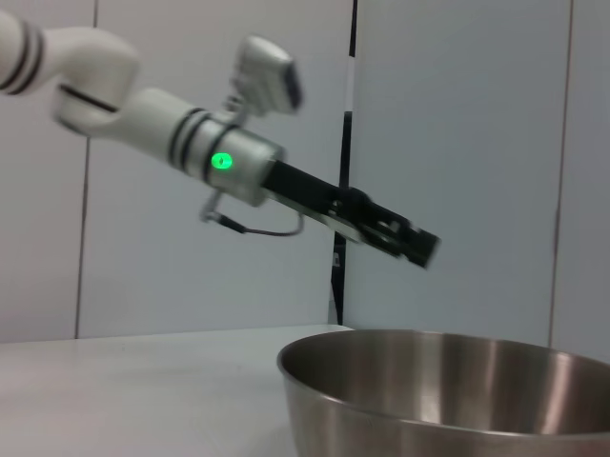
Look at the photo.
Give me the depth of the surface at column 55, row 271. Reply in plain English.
Its depth is about 0.747 meters.
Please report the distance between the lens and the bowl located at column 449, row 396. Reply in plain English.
I'd say 0.436 meters.
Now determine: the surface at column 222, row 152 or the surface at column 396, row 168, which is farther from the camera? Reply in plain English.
The surface at column 396, row 168 is the farther one.
